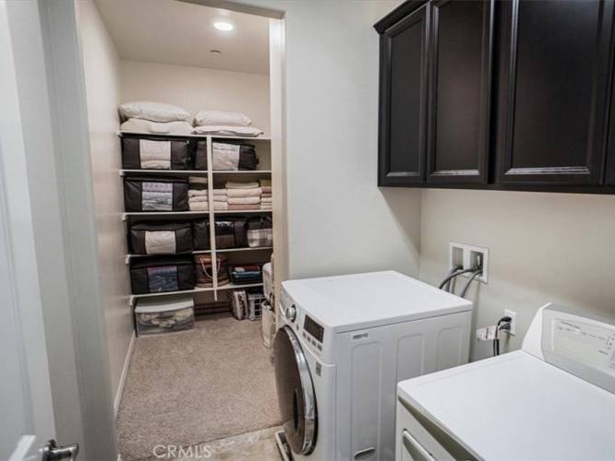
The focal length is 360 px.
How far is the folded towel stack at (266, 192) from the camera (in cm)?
375.2
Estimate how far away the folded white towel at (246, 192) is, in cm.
366.0
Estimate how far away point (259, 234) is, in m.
3.730
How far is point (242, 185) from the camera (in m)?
3.664
